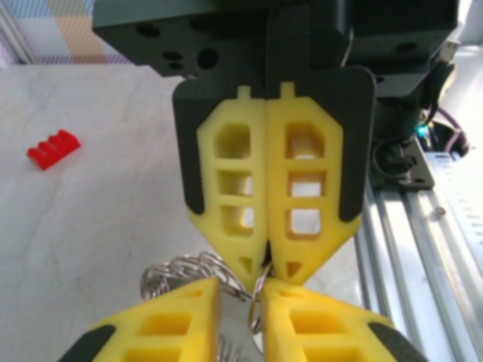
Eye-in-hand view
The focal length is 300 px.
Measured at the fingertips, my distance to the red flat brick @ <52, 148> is 43.2 cm.
